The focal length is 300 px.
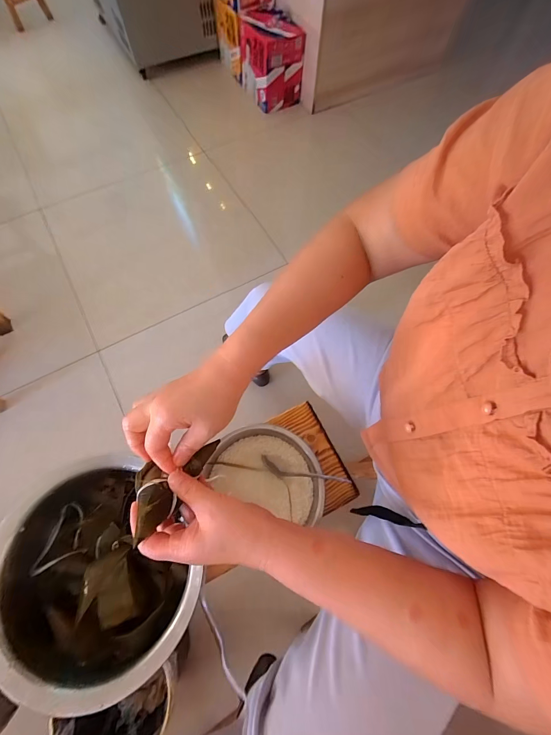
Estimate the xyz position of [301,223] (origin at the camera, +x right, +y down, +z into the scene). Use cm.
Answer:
(18.2, -100.3, 212.3)

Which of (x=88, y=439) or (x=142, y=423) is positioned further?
(x=88, y=439)

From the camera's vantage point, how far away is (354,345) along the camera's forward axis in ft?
1.67

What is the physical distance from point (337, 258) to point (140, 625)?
0.48 metres

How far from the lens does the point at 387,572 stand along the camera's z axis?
0.26 m

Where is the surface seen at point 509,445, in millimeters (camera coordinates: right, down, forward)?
(173, 57, 225)

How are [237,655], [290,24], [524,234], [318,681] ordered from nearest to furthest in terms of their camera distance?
[524,234] < [318,681] < [237,655] < [290,24]

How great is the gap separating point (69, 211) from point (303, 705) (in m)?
1.88

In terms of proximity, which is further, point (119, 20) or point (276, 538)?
point (119, 20)

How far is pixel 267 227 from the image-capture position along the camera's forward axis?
2.04 meters

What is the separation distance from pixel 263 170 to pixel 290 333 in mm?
1816

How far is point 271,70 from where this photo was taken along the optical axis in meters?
1.51

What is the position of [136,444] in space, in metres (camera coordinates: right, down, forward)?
(-0.141, 0.078, 0.308)

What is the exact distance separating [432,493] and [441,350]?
5.08 inches

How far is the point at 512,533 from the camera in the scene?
202 millimetres

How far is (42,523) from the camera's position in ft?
1.44

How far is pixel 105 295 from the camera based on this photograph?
4.175ft

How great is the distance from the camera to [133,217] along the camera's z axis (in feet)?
5.35

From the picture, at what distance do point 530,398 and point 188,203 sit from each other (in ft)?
6.39

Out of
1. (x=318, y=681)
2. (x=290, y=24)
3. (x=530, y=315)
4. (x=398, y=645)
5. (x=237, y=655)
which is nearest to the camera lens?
(x=530, y=315)

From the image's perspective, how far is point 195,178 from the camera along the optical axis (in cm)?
179.9

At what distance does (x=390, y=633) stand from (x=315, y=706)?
0.16 metres

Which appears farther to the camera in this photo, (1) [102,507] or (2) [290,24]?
(2) [290,24]
